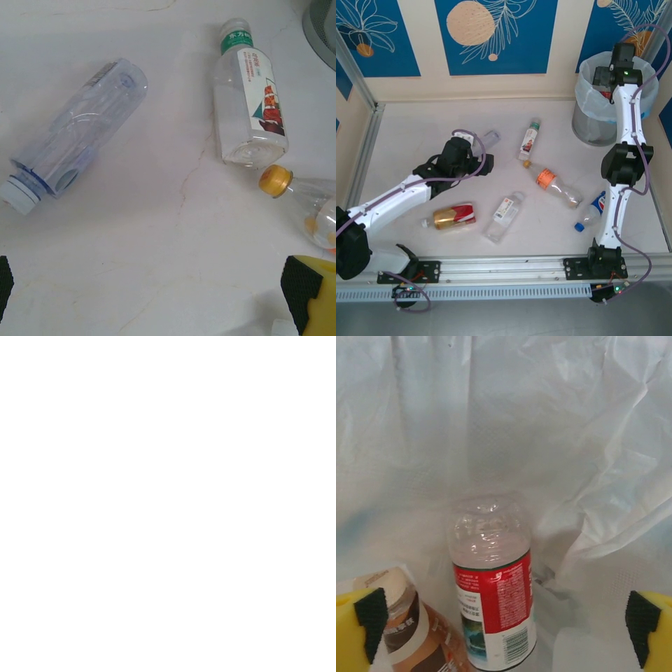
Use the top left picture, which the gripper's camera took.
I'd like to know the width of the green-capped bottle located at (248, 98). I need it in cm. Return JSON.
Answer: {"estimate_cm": 7.3}
